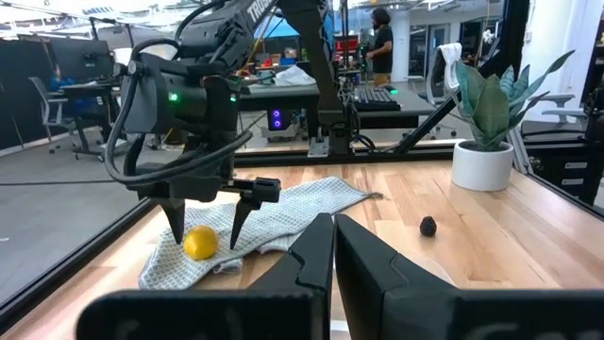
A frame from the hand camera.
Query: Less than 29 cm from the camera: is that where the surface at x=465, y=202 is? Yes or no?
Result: no
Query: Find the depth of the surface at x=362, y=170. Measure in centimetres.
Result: 71.8 cm from the camera.
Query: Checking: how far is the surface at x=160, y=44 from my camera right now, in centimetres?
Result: Depth: 28.7 cm.
